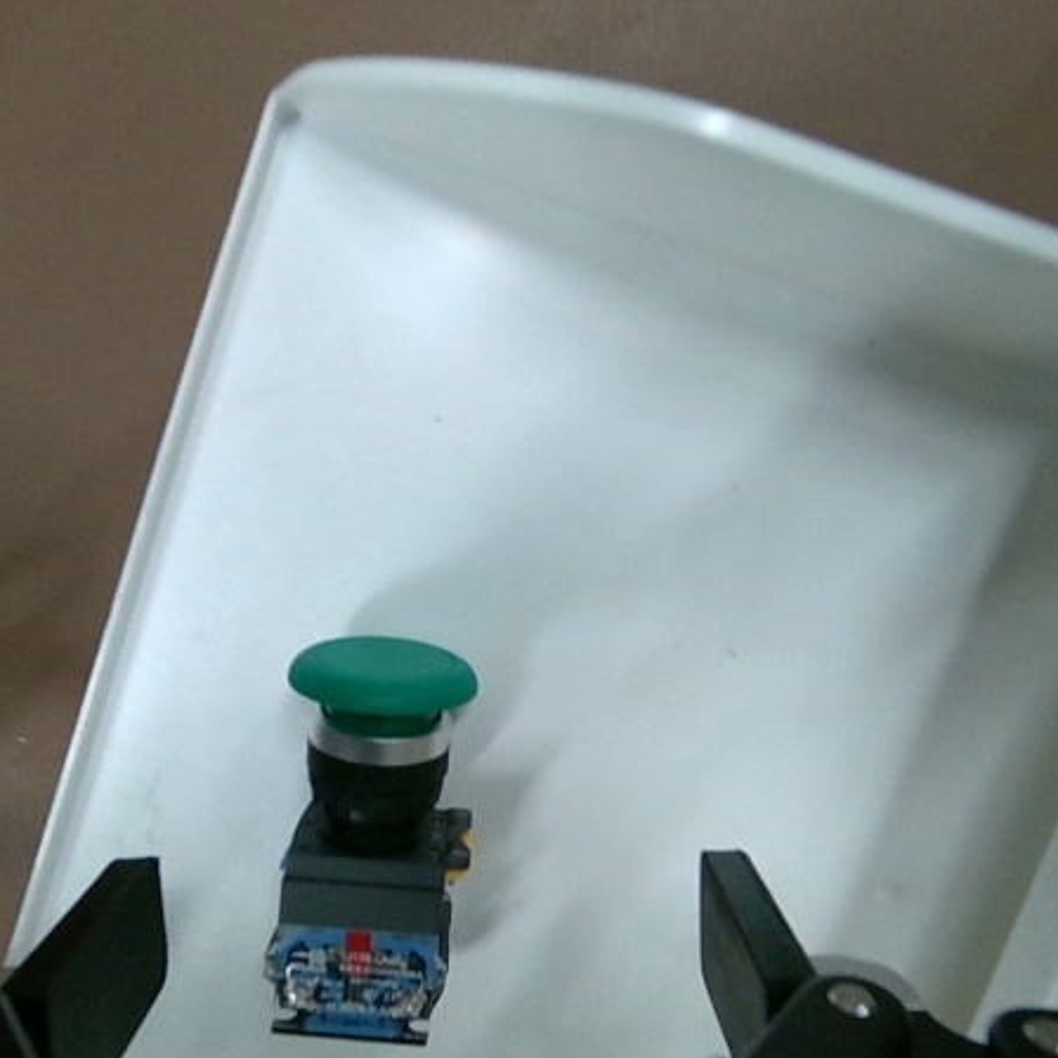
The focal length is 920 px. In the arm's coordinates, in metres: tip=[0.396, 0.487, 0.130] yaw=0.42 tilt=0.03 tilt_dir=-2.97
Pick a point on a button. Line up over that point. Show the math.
Button: pixel (381, 785)
Spot straight below the gripper: (442, 808)
Offset right in the picture ≈ -0.012 m
Offset up in the picture ≈ 0.008 m
Picture right, in the arm's axes = (cos(yaw), sin(yaw)) = (cos(0.42), sin(0.42)) = (0.913, 0.408)
Picture up, in the arm's axes = (-sin(yaw), cos(yaw)) = (-0.408, 0.913)
Move = offset right × picture right + offset up × picture up = -0.012 × (0.913, 0.408) + 0.008 × (-0.408, 0.913) = (-0.014, 0.002) m
Target = tip + move = (0.396, 0.487) + (-0.014, 0.002) = (0.382, 0.489) m
Length of the move = √((-0.014)² + 0.002²) = 0.014 m
Lined up to begin with (within 0.02 m)? 0.014 < 0.02, so yes
